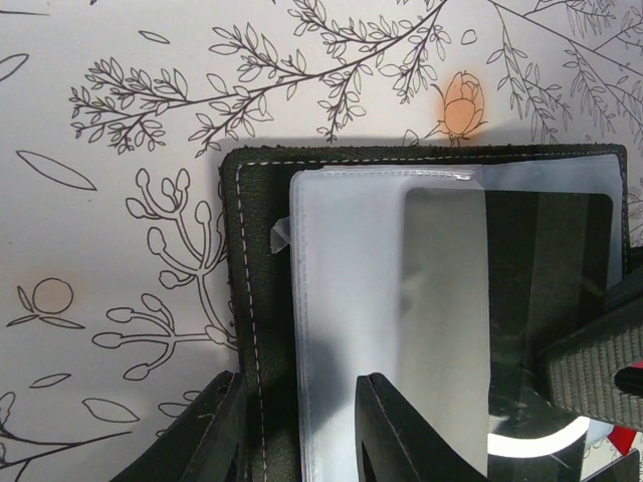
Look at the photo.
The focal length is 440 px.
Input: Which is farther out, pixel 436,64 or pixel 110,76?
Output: pixel 436,64
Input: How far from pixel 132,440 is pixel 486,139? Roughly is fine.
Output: 12 cm
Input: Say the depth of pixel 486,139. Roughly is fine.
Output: 14 cm
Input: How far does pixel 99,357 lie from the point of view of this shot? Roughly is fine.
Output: 8 cm
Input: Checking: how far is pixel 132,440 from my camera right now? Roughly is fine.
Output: 9 cm
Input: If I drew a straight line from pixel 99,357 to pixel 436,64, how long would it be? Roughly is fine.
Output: 11 cm
